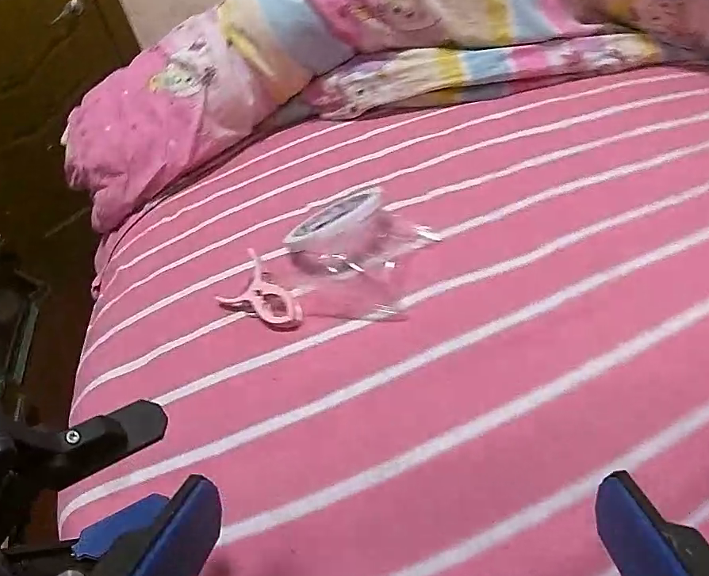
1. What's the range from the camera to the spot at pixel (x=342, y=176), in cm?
57.8 centimetres
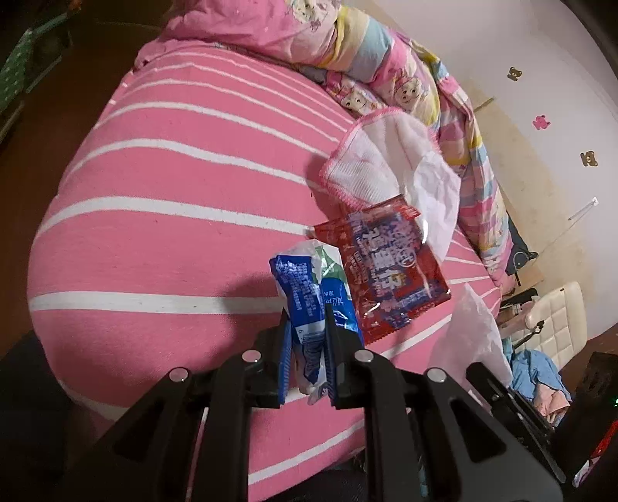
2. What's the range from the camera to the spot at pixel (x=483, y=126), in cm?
142.9 centimetres
